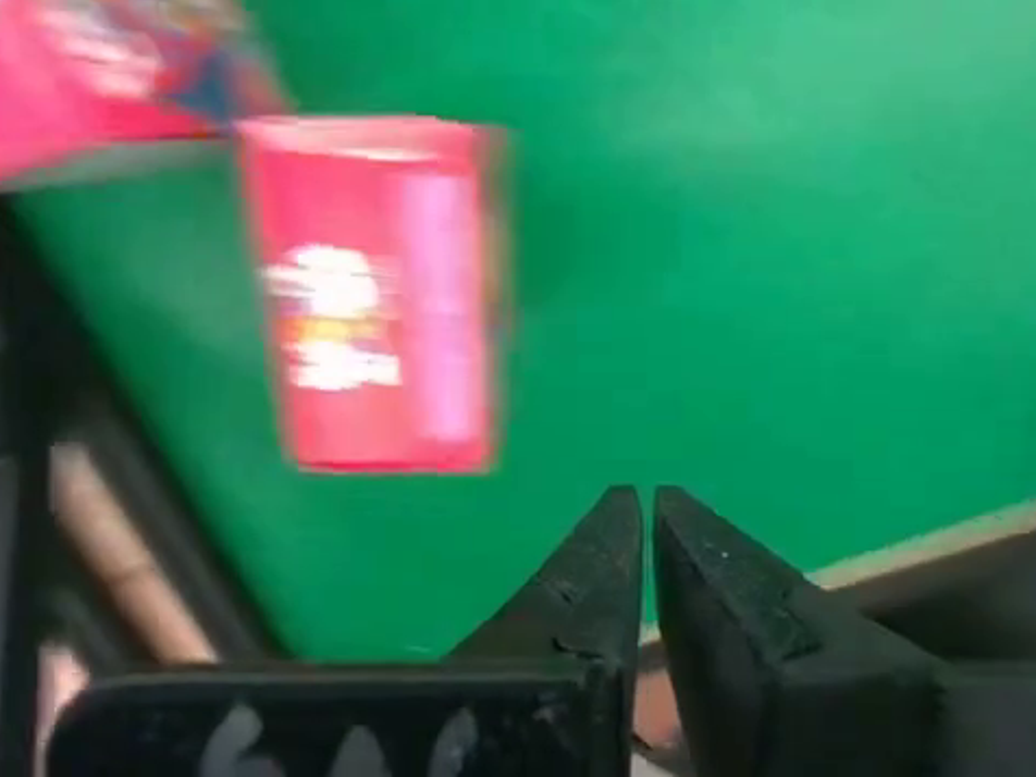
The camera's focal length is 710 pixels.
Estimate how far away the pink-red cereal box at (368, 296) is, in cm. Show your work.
True span ≈ 7.3 cm
Edge pixels: (368, 118), (368, 471)
Apparent span = 471 - 118 = 353 px
Depth = focal length × true span / apparent span = 710 × 7.3 / 353 = 14.7 cm
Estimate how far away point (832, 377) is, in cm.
29.4
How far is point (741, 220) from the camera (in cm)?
26.6
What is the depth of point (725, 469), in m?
0.307
